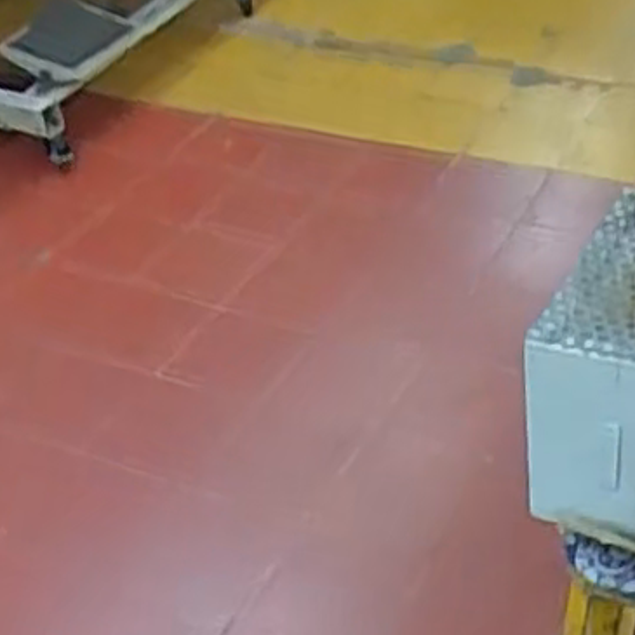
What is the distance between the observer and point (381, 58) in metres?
2.484

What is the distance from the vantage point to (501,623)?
54.22 inches

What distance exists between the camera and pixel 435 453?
1.670 metres

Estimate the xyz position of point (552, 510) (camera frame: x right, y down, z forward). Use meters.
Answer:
(0.165, 0.136, 0.767)

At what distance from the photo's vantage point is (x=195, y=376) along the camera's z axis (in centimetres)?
184.6

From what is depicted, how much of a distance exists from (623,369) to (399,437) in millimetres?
1065

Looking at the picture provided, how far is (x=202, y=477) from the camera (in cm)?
164.7

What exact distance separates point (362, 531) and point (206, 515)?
0.223 m

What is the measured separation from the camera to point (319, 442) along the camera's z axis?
1760 millimetres

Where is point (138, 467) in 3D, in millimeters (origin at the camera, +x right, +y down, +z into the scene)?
(-265, 226, 1704)

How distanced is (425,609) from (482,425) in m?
0.331

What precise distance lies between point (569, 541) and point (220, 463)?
969 mm

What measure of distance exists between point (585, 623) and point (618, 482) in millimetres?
137

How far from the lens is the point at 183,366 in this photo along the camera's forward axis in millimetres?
1865

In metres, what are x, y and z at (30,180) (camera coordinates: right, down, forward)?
(-0.574, -0.271, 2.408)

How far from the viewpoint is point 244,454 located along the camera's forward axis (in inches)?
67.44

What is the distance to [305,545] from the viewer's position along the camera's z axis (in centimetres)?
156.8

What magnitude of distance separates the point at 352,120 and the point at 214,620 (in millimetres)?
1323
